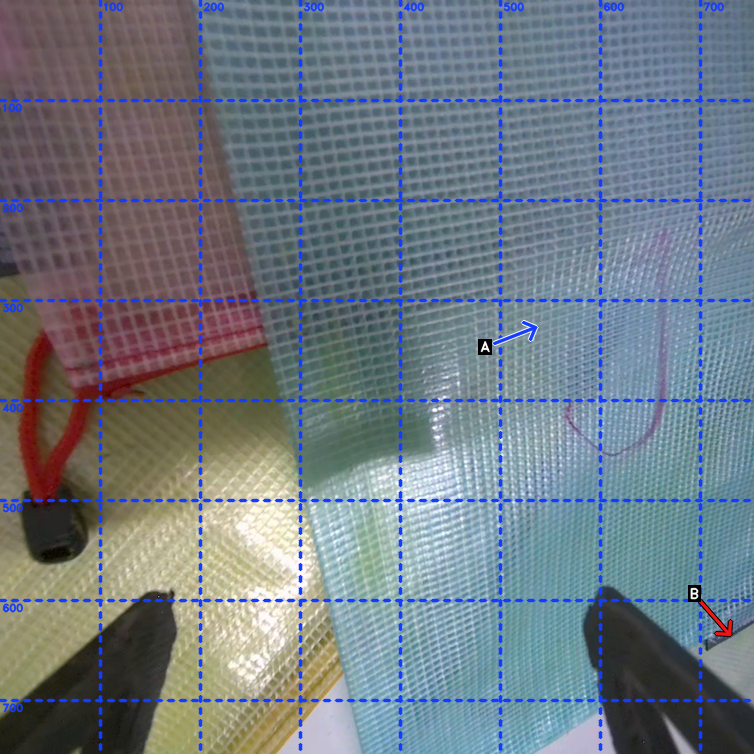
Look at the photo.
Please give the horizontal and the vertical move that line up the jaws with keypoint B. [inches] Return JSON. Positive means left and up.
{"left_in": -7.1, "up_in": -4.9}
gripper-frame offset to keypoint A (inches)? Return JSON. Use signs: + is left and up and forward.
{"left_in": -1.8, "up_in": 1.7, "forward_in": 2.2}
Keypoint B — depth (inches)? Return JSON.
{"value_in": 8.6}
